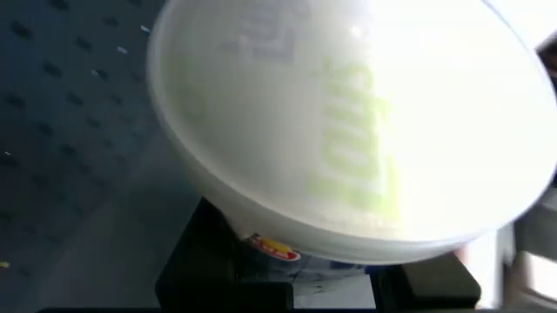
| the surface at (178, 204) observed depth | 24 centimeters |
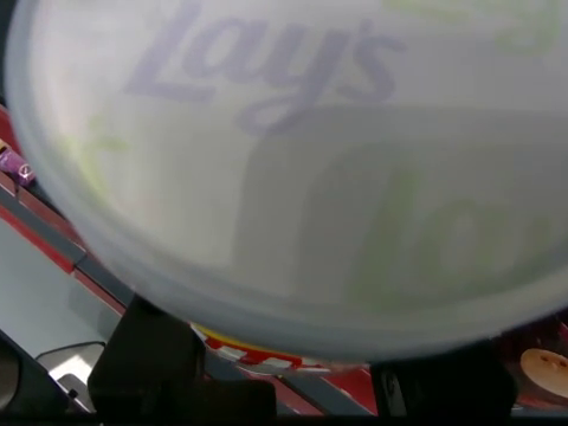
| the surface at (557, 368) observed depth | 20 centimeters |
